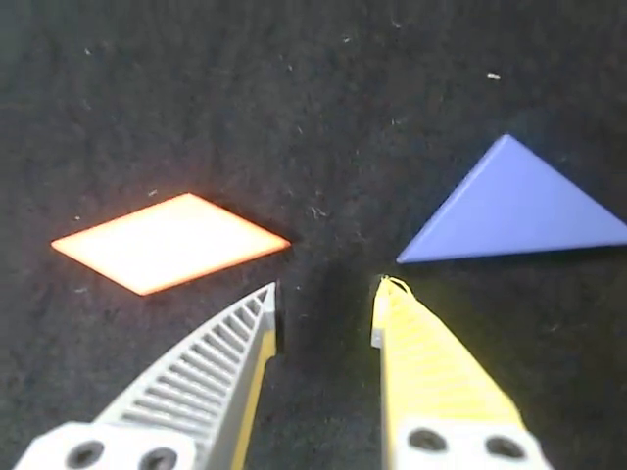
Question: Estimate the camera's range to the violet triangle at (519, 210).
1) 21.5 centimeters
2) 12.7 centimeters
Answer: 2

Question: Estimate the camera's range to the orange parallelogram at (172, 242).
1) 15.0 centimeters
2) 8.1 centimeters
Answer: 1

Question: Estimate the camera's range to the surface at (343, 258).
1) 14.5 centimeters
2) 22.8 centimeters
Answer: 1

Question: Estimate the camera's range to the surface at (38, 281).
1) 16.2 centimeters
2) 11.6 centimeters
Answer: 1

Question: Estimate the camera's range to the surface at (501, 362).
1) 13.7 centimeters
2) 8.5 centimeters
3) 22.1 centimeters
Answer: 1

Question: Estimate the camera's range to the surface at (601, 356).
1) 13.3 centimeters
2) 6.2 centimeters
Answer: 1

